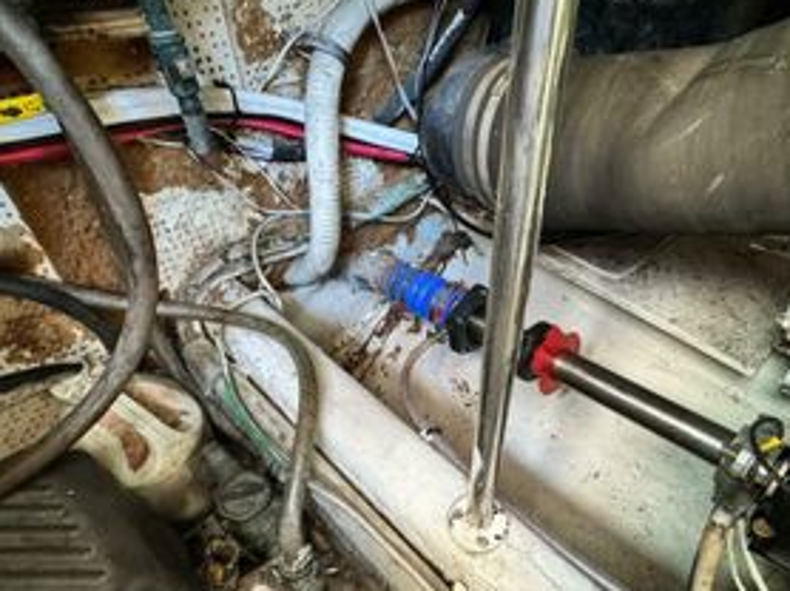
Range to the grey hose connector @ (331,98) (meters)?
1.155 m

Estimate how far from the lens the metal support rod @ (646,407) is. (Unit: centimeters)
81.5 cm

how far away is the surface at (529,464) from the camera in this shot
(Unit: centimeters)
102.9 cm

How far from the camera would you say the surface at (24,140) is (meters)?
0.912 m

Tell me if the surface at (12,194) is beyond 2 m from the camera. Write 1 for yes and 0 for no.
0

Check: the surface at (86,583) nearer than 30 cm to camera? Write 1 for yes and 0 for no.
0

